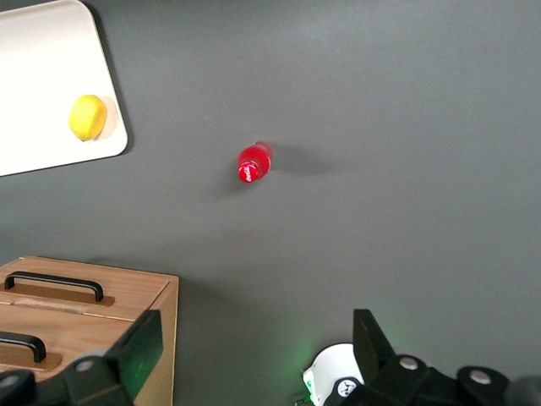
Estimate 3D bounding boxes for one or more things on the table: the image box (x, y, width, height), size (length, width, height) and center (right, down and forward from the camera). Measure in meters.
red bottle: [238, 141, 35, 42], [0.045, 0.039, 0.170], [-0.022, -0.071, 0.524] m

